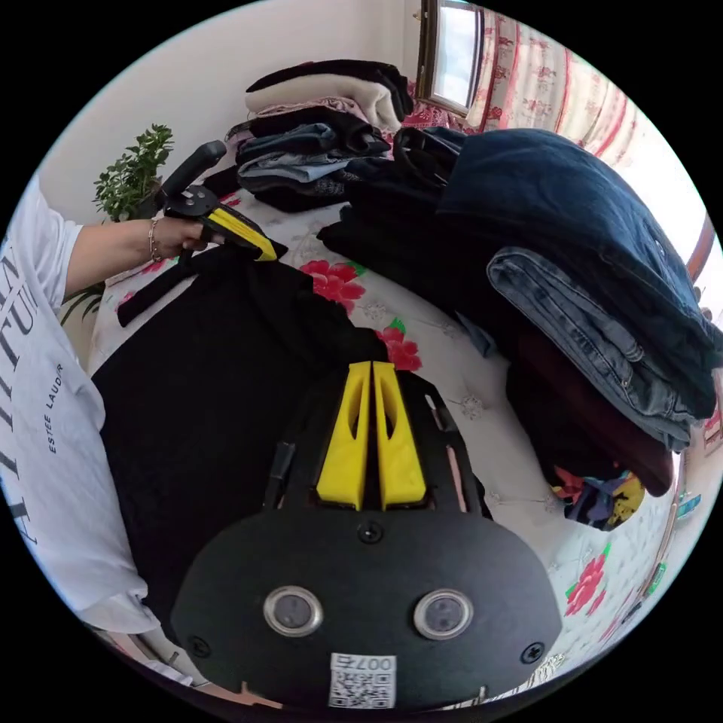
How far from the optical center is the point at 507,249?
0.546 feet

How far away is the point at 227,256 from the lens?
35.1 centimetres

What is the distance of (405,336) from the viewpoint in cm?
31.8

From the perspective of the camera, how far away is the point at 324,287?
0.36m

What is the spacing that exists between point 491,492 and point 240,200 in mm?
1080

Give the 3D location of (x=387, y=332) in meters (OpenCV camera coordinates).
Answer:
(0.039, -0.053, 0.319)

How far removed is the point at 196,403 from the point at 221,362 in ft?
0.23

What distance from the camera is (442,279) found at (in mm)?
283

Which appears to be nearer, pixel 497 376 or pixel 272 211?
pixel 497 376

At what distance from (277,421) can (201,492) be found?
0.466 feet

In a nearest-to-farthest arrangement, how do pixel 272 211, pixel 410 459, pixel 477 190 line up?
pixel 410 459 < pixel 477 190 < pixel 272 211

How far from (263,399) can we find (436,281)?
298 mm

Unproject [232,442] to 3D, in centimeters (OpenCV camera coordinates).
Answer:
(-16.3, 9.5, 22.7)

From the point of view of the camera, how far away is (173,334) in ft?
0.93

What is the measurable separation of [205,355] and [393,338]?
29.4cm

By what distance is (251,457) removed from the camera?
222 mm

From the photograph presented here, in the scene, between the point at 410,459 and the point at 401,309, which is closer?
the point at 410,459

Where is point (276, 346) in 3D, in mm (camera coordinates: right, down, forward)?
(-122, -30, 286)

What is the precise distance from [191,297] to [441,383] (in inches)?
18.72

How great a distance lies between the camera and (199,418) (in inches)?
9.18

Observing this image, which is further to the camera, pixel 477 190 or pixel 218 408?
pixel 218 408

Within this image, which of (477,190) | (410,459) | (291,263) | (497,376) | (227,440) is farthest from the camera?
(291,263)

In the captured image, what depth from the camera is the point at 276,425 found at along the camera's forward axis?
9.52 inches
